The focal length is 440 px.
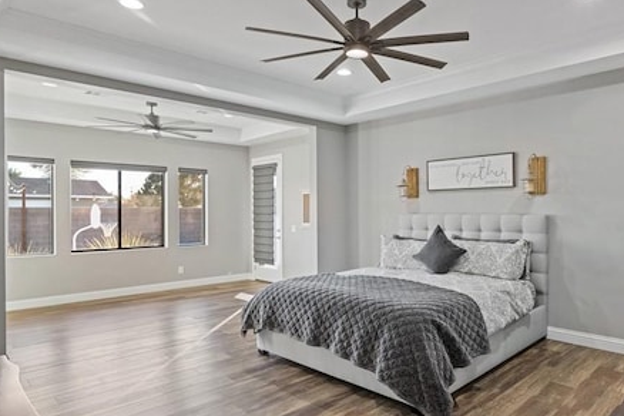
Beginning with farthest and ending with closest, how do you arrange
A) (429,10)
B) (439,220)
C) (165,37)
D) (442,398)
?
(439,220) → (165,37) → (429,10) → (442,398)

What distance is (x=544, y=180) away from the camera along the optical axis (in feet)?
14.3

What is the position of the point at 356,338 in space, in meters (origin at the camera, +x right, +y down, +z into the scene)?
(0.34, 0.95, 3.11)

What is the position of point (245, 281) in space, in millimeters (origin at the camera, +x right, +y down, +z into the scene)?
(-1243, 1442, 8693)

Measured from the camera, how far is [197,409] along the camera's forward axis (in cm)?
312

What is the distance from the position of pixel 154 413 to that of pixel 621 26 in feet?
15.3

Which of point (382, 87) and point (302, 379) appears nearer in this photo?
point (302, 379)

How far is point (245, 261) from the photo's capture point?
8.91 m

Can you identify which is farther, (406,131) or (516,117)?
(406,131)

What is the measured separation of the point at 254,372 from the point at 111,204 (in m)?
4.94

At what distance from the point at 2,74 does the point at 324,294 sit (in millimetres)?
3362

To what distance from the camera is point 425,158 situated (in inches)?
219

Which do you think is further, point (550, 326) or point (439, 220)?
point (439, 220)

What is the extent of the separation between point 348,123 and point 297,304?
11.5 feet

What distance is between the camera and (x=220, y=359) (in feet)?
13.5

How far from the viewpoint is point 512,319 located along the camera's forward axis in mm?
3625

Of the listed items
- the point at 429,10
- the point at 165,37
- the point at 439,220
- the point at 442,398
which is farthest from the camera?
the point at 439,220

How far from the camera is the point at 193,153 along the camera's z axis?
828 centimetres

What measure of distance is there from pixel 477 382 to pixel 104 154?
653cm

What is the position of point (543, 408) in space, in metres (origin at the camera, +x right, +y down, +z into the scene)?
(1.61, 1.39, 2.81)

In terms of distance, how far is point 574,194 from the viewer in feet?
13.5

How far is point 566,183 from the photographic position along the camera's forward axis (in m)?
4.19

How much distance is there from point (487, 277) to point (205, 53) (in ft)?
11.9
